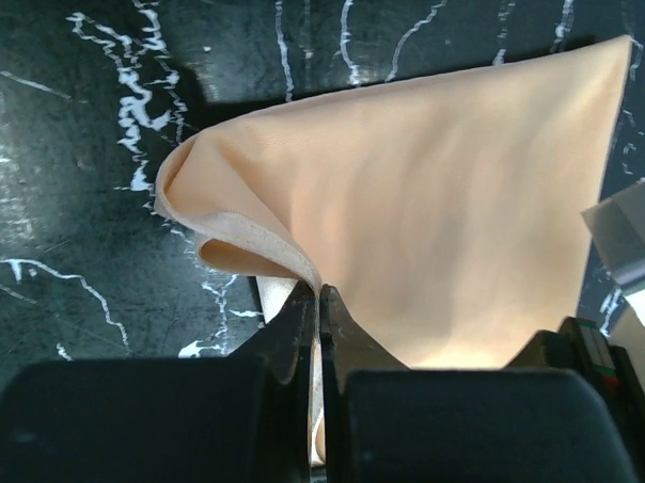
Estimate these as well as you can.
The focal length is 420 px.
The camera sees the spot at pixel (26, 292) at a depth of 15 centimeters.
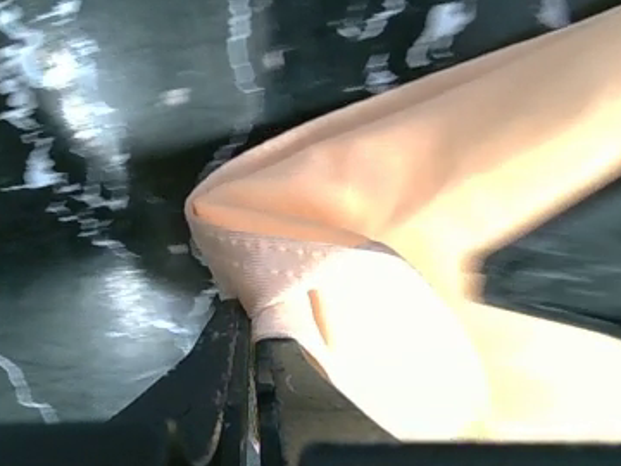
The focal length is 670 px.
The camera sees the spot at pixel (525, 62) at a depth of 21 centimeters.
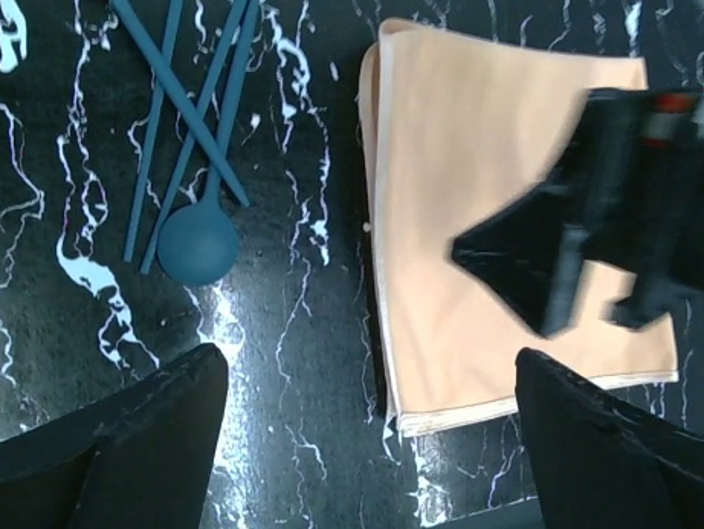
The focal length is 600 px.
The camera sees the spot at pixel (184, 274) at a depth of 32 centimeters.
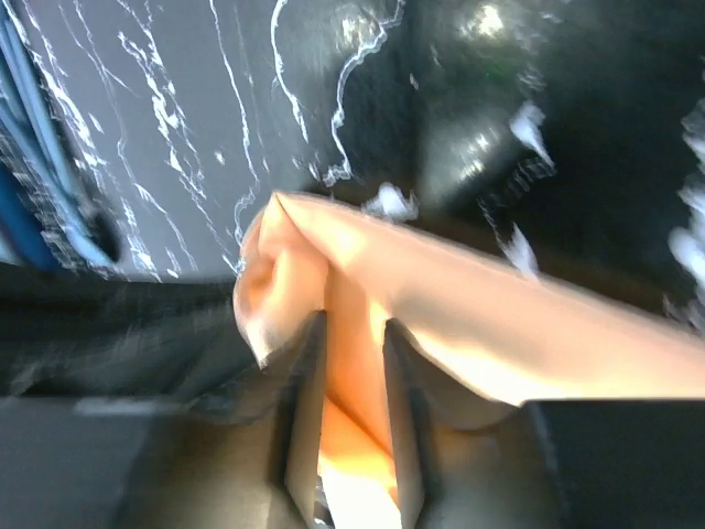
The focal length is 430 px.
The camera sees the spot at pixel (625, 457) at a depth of 3 centimeters.
